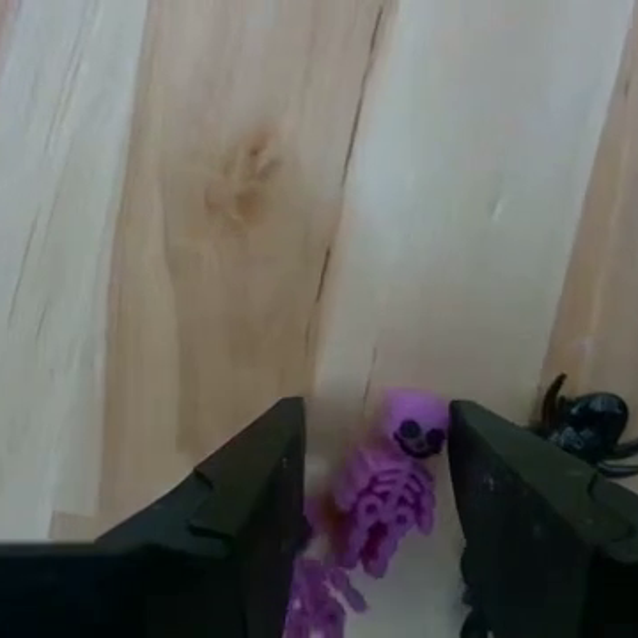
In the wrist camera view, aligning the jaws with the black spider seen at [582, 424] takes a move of 4.0cm right and 0.1cm down.
